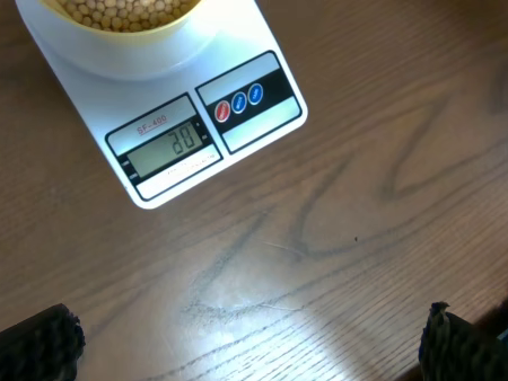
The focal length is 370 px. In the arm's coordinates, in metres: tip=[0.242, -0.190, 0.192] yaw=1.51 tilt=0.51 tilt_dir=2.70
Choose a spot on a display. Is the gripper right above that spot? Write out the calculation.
Display: at (180, 141)
Spot straight below the gripper: (201, 249)
Error right in the picture ≈ -0.017 m
Error up in the picture ≈ 0.081 m
Picture right, in the arm's axes = (cos(yaw), sin(yaw)) = (cos(1.51), sin(1.51)) = (0.061, 0.998)
Picture up, in the arm's axes = (-sin(yaw), cos(yaw)) = (-0.998, 0.061)
Move = error right × picture right + error up × picture up = -0.017 × (0.061, 0.998) + 0.081 × (-0.998, 0.061) = (-0.082, -0.012) m
Target = tip + move = (0.242, -0.190) + (-0.082, -0.012) = (0.160, -0.202) m
Length of the move = √((-0.082)² + (-0.012)²) = 0.083 m
Lined up (within 0.02 m)? 0.083 ≥ 0.02, so no
